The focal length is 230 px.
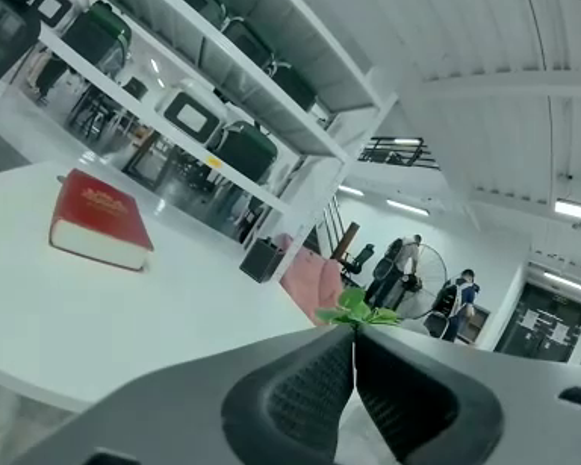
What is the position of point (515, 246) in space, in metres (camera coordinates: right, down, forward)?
(4.078, 0.359, 2.944)

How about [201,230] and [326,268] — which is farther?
[326,268]

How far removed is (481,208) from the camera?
3.120 meters

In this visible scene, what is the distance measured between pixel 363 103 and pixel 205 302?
1468 millimetres

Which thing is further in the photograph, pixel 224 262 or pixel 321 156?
pixel 321 156

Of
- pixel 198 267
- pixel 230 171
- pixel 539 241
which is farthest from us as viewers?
pixel 539 241

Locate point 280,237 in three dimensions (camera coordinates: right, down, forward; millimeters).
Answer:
(-75, 34, 1758)

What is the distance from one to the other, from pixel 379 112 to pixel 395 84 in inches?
41.63

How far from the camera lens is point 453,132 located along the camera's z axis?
2.191 metres

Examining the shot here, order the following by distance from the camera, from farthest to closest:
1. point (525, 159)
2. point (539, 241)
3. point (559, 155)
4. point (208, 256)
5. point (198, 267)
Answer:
point (539, 241)
point (525, 159)
point (559, 155)
point (208, 256)
point (198, 267)

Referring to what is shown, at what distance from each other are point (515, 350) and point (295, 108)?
6.964 meters

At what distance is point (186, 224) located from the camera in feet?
4.699

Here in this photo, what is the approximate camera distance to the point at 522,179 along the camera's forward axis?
1906 millimetres

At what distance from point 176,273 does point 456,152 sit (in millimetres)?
3317

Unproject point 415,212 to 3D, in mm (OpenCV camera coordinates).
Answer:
(2948, -446, 4880)

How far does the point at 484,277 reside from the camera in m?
3.241

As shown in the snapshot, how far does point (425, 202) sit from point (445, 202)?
0.556 meters

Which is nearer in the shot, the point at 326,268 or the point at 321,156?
the point at 321,156

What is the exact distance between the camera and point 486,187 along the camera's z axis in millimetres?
2619

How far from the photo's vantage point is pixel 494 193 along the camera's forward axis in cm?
257.3

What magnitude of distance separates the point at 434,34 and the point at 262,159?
6.089 feet

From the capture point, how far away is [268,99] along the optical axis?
113.4 centimetres

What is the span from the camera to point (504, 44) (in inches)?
35.23
